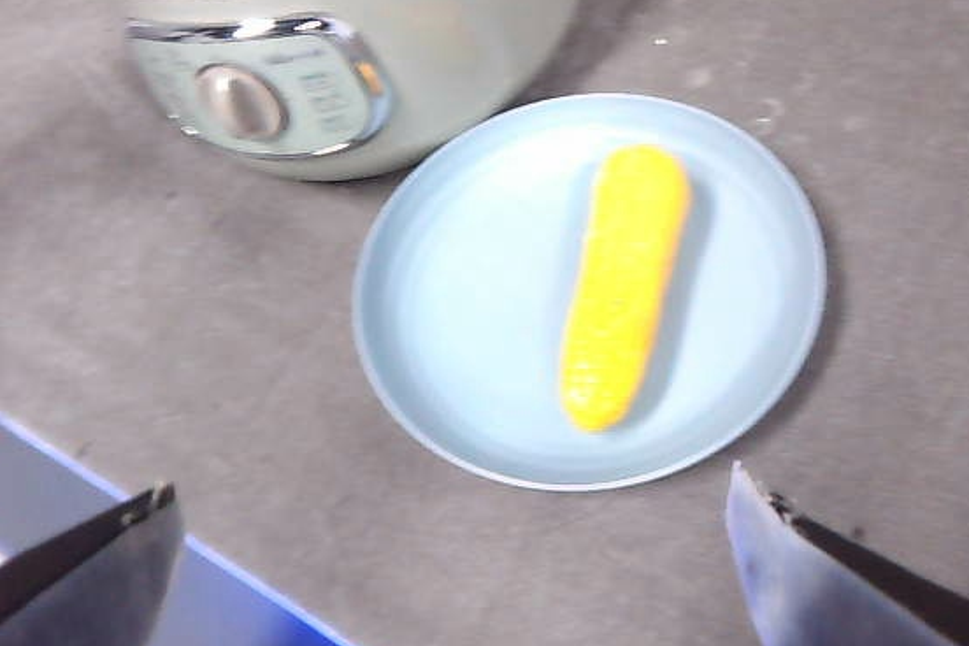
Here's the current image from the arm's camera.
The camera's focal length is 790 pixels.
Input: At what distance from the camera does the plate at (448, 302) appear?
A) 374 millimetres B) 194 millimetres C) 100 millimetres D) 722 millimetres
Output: A
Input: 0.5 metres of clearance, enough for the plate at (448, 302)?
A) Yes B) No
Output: A
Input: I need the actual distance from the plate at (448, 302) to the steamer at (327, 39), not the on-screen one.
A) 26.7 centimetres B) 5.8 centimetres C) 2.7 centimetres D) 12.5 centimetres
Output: D
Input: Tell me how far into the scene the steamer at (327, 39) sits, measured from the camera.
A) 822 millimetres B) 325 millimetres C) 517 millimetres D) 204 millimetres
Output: B
